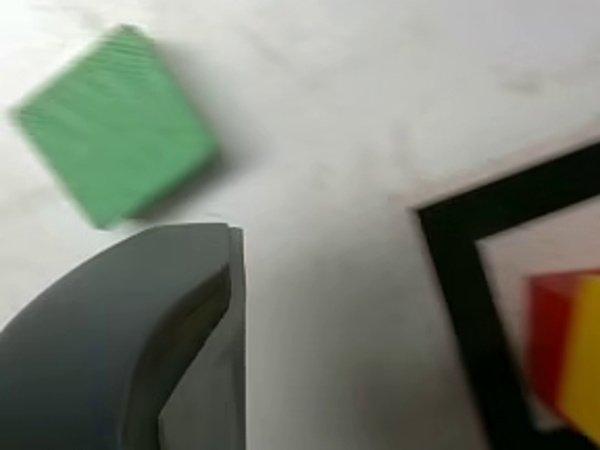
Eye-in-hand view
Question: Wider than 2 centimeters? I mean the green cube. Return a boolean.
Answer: true

